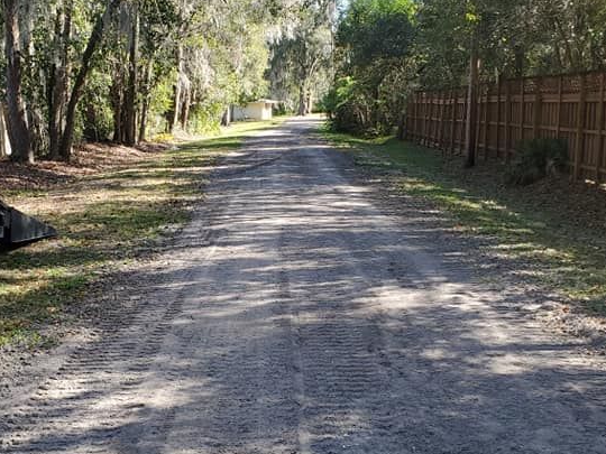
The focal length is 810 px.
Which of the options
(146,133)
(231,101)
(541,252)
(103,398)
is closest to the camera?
(103,398)

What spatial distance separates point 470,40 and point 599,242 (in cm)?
1236

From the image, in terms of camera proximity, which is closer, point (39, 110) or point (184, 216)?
point (184, 216)

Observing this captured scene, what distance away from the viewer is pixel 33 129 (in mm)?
25335

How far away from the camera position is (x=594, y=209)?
13957 mm

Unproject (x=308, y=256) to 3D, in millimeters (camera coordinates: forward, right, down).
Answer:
(9831, 57, 352)

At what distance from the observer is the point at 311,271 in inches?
352

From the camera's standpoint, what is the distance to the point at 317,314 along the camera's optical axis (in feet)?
23.6

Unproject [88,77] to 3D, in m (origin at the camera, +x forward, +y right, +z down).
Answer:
(28.20, -7.58, -5.26)

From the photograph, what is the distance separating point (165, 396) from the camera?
5149 millimetres

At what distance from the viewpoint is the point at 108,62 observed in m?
29.0

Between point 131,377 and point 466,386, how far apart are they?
2.25m

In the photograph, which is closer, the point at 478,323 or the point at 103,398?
the point at 103,398

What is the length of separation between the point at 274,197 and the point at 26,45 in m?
11.0

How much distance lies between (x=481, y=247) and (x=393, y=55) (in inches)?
1212

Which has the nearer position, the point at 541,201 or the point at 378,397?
the point at 378,397

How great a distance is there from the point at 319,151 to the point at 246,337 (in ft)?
79.4

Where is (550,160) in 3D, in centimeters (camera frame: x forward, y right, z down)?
(1729, 518, -139)

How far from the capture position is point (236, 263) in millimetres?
9399

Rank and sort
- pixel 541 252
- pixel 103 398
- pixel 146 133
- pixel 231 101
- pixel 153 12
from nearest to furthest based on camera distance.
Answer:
pixel 103 398, pixel 541 252, pixel 153 12, pixel 146 133, pixel 231 101

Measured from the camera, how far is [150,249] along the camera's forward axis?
10590 millimetres

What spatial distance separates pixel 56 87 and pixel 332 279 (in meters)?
17.2

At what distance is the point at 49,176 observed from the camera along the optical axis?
20.1 meters
